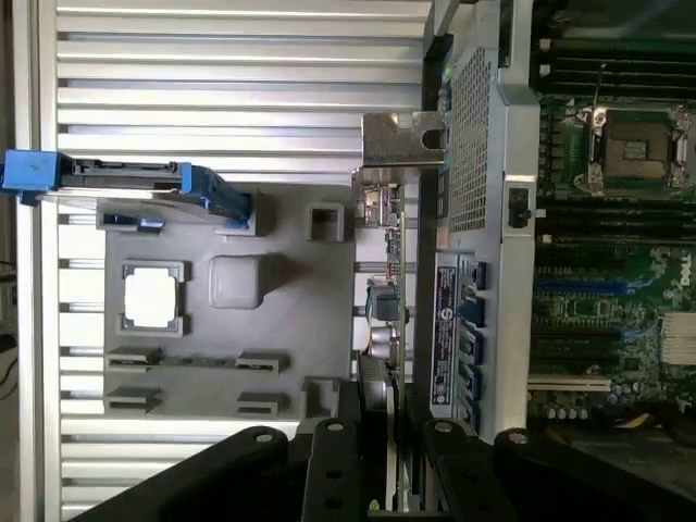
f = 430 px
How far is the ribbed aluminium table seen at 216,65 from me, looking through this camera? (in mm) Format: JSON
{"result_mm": 378}
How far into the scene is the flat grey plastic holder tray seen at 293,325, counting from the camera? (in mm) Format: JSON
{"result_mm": 377}
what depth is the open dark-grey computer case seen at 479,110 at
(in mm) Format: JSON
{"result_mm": 252}
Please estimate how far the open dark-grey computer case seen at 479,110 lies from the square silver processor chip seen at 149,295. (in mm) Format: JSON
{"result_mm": 294}
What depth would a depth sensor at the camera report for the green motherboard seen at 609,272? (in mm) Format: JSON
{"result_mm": 360}
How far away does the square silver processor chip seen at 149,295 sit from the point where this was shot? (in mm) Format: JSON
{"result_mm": 362}
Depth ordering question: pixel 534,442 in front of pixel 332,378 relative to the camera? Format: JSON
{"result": true}
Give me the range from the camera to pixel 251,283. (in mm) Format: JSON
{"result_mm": 237}
